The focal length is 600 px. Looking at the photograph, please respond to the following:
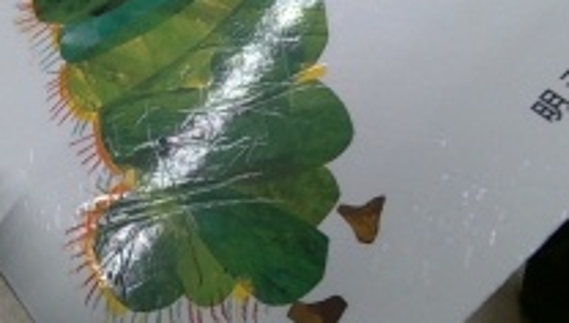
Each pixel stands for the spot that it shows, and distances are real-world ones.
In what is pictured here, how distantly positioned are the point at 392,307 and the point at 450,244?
0.035 feet

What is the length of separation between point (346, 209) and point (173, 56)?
42 millimetres

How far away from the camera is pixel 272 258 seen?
3.03 inches

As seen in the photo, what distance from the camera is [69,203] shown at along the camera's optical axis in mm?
84

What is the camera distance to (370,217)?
7.7 cm

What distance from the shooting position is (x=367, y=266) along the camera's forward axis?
0.246 feet

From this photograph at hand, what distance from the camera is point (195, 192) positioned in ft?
0.27

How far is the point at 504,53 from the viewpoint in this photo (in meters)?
0.09

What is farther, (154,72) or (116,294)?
(154,72)

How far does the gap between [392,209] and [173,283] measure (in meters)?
0.03

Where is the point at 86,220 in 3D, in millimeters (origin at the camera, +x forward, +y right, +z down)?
(83, -29, 8)

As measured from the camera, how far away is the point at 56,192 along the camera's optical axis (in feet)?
0.28

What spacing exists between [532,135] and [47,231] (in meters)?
0.07

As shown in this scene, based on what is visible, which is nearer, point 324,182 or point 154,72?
point 324,182

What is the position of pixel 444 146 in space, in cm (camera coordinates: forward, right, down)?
(7.9, 2.0, -0.2)

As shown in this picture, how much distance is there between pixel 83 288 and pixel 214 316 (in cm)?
1.9

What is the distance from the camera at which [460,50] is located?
0.09 m

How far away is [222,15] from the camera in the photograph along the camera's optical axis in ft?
0.33

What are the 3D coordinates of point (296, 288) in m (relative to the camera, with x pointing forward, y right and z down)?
(0.076, 0.001, 0.016)

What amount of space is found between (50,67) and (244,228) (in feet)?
0.14
